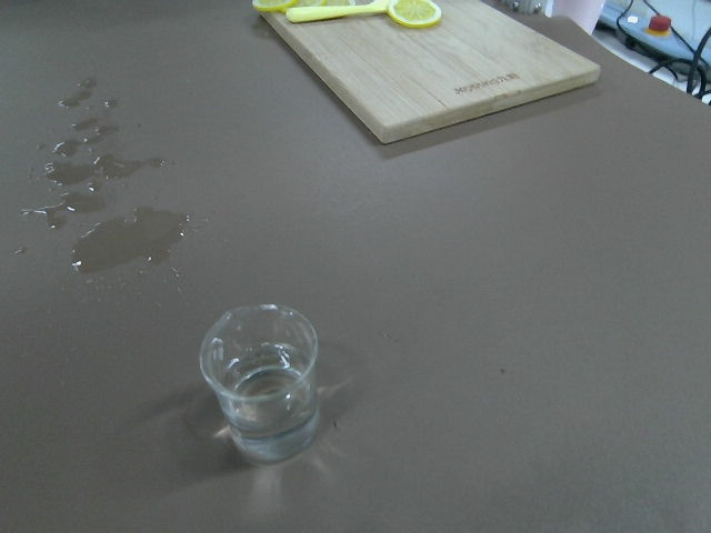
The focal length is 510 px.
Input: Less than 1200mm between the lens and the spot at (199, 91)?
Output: yes
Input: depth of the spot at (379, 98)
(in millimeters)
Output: roughly 456mm
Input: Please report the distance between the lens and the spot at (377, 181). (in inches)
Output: roughly 15.8in
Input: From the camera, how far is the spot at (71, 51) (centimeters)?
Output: roughly 57.0cm
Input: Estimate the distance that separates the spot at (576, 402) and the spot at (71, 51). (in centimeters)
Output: roughly 61.1cm
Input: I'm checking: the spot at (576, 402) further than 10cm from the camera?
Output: yes
